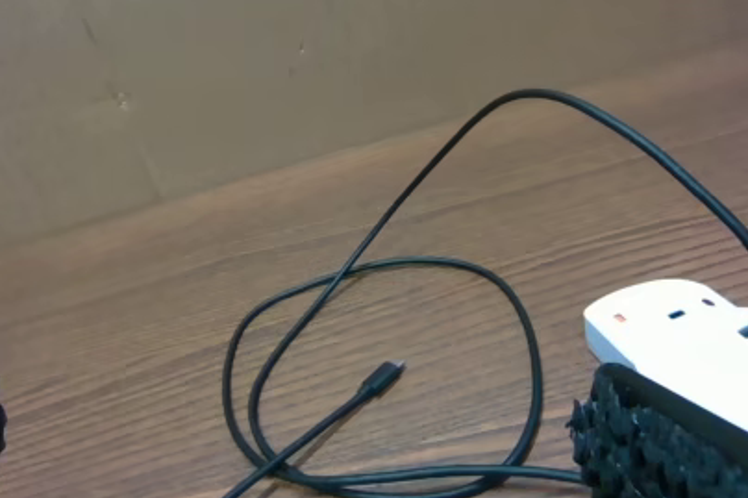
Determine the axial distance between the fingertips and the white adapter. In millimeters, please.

Measured along the approach axis, the fingertips are short of the white adapter by 157 millimetres.

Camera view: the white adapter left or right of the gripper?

Compared with the jaws, the white adapter is off to the right.

